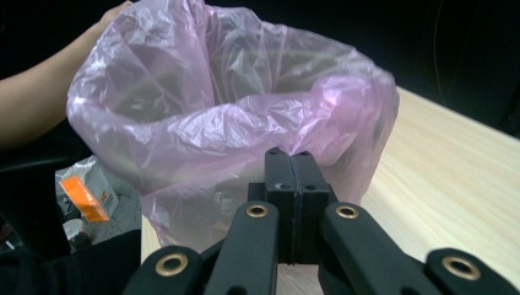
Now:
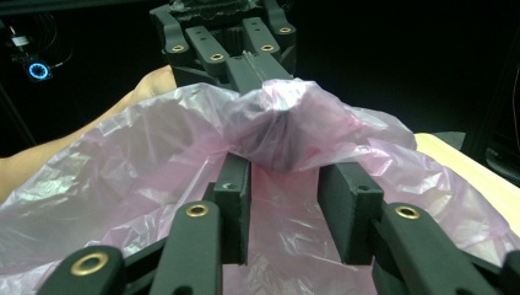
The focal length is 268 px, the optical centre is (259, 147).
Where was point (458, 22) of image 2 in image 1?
out of view
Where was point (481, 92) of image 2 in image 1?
[409, 50]
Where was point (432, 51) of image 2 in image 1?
[366, 13]
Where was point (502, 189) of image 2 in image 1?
[411, 102]
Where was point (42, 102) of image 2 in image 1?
out of view
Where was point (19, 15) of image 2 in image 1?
out of view
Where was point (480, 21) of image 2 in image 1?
out of view
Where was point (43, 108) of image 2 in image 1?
out of view
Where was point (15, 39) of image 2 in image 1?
out of view
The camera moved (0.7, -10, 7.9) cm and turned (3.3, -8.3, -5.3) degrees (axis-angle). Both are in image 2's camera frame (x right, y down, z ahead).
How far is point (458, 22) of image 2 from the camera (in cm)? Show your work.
Match in image 1: out of view, so can't triangulate
Estimated depth: about 108.1 cm
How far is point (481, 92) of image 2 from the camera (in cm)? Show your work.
Match in image 1: (409, 50)
Lens distortion: small
With the camera's turn undone = (409, 50) rotated by (-3.3, 8.3, 5.3) degrees = (470, 75)
Disparity in y = 75 - 92 = -17 px
Pixels from centre = 75 - 147 = -72 px
Depth = (focal length * move down - pixels from centre * move ahead) / disparity = (268 * (-10) - (-72) * 7.9) / (-17) = (-2680 - (-568.8)) / (-17) = -2111.2 / (-17) = 124.2 cm
